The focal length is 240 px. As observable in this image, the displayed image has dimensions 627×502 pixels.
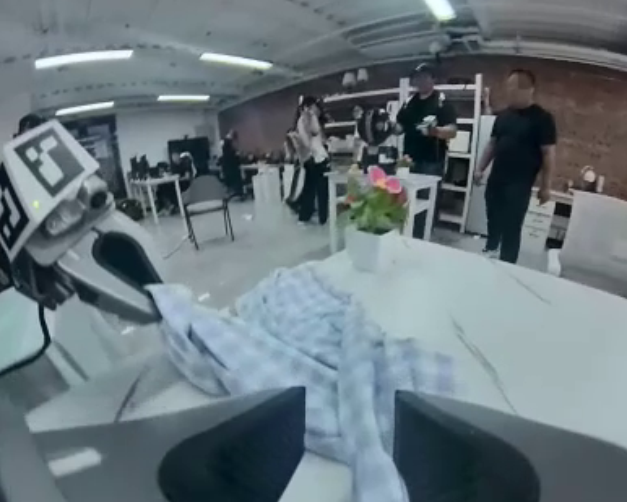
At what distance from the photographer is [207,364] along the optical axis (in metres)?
0.20

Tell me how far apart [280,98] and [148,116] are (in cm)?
333.9

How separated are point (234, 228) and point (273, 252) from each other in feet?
3.93

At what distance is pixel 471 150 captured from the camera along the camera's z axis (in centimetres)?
247.4

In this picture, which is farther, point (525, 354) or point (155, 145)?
point (155, 145)

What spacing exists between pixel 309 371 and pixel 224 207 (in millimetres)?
2946

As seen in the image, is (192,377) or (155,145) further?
(155,145)

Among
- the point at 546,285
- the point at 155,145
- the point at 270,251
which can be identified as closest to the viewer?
the point at 546,285

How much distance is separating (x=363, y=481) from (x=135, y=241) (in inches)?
10.82

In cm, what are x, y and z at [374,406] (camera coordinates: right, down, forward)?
(4.5, 12.3, 16.5)

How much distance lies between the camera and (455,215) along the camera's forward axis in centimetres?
296.8

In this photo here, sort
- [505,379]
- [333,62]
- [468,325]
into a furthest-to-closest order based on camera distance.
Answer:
[333,62]
[468,325]
[505,379]

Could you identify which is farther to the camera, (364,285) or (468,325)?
(364,285)

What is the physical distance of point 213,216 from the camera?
4.13 m

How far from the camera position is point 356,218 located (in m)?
0.36

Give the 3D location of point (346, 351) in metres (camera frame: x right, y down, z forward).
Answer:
(0.029, 0.092, 0.210)

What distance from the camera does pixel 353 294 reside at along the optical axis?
0.32 metres

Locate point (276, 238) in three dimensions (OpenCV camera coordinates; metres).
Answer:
(-0.441, -0.158, 2.965)

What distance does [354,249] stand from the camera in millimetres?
374

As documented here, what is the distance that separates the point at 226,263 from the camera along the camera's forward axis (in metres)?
2.34

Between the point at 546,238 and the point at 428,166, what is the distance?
2.04 m

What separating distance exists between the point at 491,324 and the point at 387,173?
5.413 feet

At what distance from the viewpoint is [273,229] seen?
3.26 m
